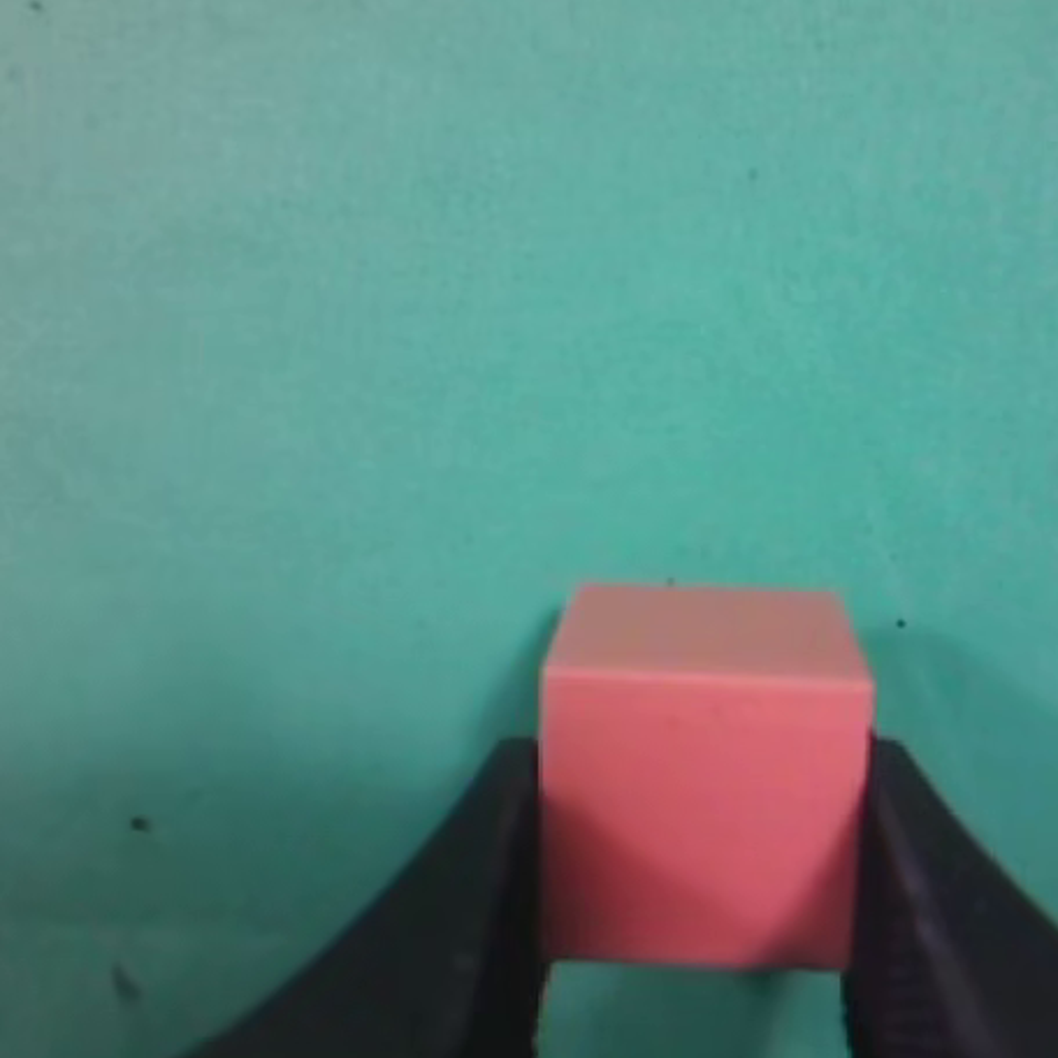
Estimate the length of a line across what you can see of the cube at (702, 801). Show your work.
Actual size: about 4.2 cm
Edges: (694, 964), (713, 588)
Apparent size = sqrt((713 - 694)^2 + (964 - 588)^2) = 376 px
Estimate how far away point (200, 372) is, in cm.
13.9
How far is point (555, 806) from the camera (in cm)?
9.9
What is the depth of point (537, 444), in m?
0.140
